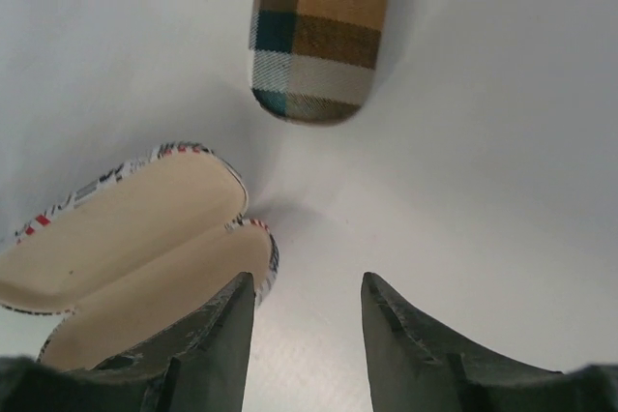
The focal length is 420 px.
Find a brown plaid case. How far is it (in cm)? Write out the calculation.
Location: (315, 36)
Edge pixels: (250, 61), (375, 61)
Apparent size = 375 − 250 = 125 px
True size ≈ 5.6 cm
Distance from the camera = focal length × true size ÷ apparent size = 420 × 5.6 ÷ 125 = 18.8 cm
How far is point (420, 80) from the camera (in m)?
0.21
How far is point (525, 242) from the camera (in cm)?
21.4
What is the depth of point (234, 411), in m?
0.10
